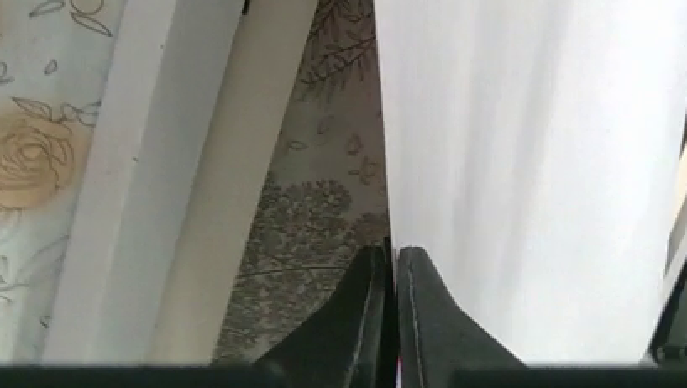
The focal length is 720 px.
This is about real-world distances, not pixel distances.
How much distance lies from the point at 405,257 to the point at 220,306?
129mm

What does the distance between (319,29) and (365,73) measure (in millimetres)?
25

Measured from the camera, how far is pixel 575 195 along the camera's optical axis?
0.233 m

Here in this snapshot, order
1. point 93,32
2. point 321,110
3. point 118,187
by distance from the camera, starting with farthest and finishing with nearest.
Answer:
point 321,110, point 118,187, point 93,32

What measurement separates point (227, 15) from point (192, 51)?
0.046ft

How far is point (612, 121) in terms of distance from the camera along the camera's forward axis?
23.3 centimetres

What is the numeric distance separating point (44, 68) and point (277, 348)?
12.2 cm

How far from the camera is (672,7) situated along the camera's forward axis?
234 mm

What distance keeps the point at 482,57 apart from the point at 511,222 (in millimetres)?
55

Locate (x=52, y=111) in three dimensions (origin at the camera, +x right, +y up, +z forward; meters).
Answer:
(-0.073, 0.021, 0.187)

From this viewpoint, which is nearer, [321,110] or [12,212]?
[12,212]

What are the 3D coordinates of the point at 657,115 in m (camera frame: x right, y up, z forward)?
(0.112, 0.028, 0.247)

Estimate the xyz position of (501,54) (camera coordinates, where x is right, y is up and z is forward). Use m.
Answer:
(0.042, 0.037, 0.189)

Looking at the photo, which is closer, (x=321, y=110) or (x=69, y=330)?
(x=69, y=330)

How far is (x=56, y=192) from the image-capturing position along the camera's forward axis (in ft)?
0.645

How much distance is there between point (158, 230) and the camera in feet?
0.720

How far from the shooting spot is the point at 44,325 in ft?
0.691

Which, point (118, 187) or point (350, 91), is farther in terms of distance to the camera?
point (350, 91)

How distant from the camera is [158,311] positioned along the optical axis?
0.758 feet

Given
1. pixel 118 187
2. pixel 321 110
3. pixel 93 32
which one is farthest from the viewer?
pixel 321 110

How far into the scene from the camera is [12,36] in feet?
0.571

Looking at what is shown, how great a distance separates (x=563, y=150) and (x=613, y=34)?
0.040 metres

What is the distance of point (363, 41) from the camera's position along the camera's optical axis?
9.27 inches
